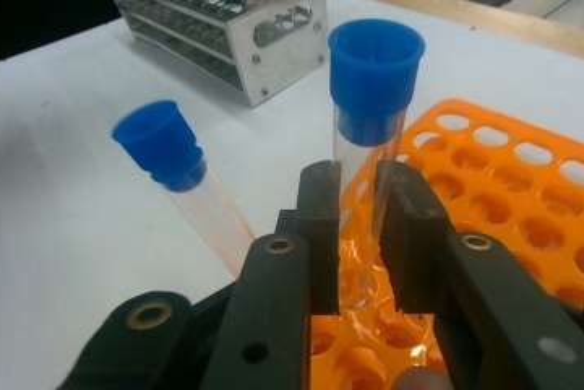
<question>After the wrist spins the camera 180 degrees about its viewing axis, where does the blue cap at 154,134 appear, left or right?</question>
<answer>Right.</answer>
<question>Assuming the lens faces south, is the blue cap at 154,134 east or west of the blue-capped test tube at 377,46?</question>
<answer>East.</answer>
